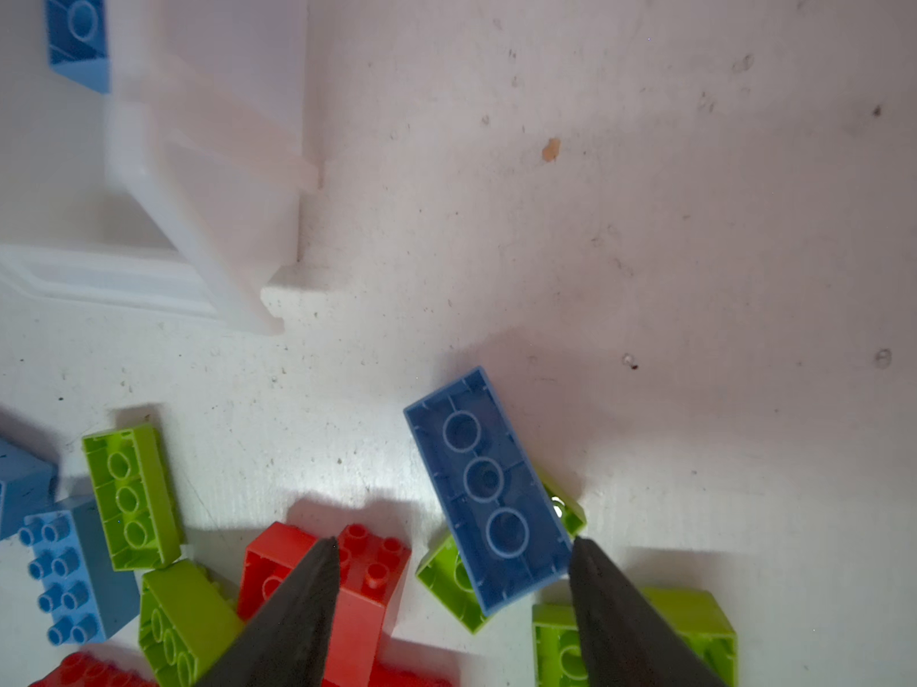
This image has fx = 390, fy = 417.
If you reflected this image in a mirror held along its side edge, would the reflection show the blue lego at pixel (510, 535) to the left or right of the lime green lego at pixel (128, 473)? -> left
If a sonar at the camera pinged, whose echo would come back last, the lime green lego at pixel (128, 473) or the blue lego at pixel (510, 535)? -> the lime green lego
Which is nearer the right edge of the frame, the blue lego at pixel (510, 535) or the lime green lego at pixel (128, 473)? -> the blue lego
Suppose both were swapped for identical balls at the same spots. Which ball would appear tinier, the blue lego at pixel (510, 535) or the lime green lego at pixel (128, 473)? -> the lime green lego
